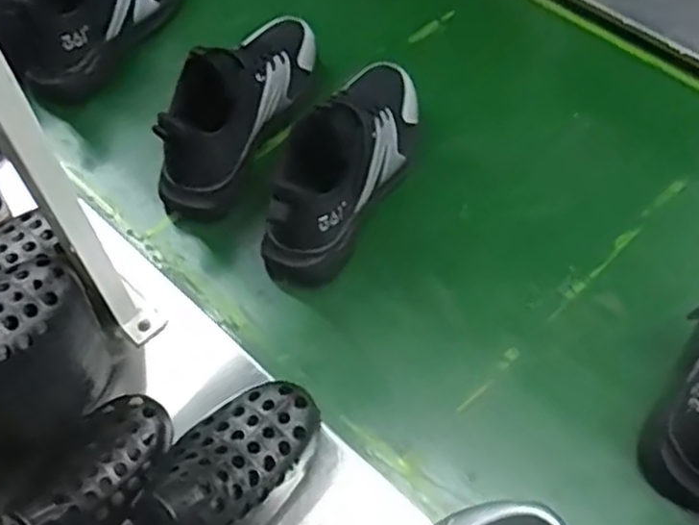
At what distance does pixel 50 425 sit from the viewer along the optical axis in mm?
543

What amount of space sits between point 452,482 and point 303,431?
14.0 cm

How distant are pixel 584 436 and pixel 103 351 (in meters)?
0.397

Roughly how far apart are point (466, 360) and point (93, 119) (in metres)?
0.511

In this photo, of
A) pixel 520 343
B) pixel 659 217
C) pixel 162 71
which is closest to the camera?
pixel 520 343

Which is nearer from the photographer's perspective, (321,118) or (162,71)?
(321,118)

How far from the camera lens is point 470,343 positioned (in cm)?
62.8

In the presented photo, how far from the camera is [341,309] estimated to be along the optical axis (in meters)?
0.649

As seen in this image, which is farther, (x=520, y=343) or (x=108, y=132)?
(x=108, y=132)

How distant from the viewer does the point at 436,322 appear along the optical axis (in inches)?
25.15

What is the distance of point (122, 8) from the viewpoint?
31.27 inches

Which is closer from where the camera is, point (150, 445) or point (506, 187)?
point (150, 445)

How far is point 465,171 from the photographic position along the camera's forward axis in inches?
28.62

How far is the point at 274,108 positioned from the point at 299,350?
24.7cm

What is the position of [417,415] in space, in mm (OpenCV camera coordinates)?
(57, 130, 599)

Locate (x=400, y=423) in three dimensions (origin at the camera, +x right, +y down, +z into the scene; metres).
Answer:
(0.044, 0.136, 0.598)

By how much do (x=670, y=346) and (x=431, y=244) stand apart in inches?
8.90

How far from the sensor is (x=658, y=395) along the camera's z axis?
586 mm

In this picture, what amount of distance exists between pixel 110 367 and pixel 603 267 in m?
0.449

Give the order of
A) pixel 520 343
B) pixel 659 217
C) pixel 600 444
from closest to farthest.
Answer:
pixel 600 444
pixel 520 343
pixel 659 217

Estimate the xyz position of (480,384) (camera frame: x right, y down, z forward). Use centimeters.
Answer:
(11.2, 10.4, 60.7)

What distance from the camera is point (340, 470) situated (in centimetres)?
54.3

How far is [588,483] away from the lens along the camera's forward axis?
0.561 meters
